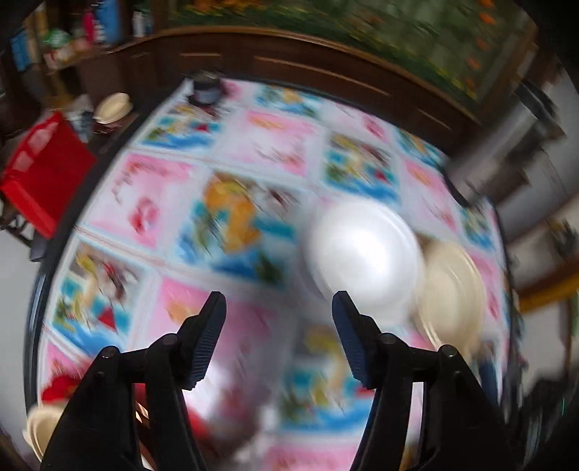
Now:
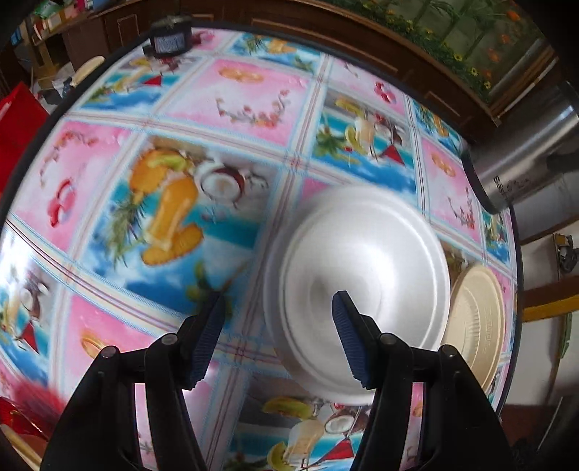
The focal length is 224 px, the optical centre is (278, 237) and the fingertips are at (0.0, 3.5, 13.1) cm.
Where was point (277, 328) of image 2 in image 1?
[316, 290]
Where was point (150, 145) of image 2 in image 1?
[216, 178]
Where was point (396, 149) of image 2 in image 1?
[383, 172]
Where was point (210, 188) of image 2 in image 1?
[263, 206]
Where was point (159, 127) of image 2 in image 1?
[218, 164]
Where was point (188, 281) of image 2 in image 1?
[256, 263]
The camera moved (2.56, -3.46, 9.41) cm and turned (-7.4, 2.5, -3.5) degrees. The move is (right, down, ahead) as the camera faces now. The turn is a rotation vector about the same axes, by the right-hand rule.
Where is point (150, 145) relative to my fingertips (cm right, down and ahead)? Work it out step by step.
Same point in image 1: (216, 178)
Lens distortion: too large to triangulate
Estimated depth ~ 16.0 cm
Right of the camera ~ -11.2 cm
Down from the camera ~ -8.0 cm
From the fingertips = (right, down, depth) - fingertips = (-11.2, -8.0, 16.0) - (0.0, 3.5, 13.1) = (-11.2, -11.5, 2.9) cm
Between the fingers? no
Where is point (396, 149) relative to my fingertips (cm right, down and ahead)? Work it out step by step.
Same point in image 1: (383, 172)
Lens distortion: too large to triangulate
Estimated depth ~ 22.1 cm
Right of the camera ~ 13.8 cm
Down from the camera ~ -10.3 cm
From the fingertips = (right, down, depth) - fingertips = (13.8, -10.3, 22.1) - (0.0, 3.5, 13.1) = (13.8, -13.8, 9.0) cm
Between the fingers? no
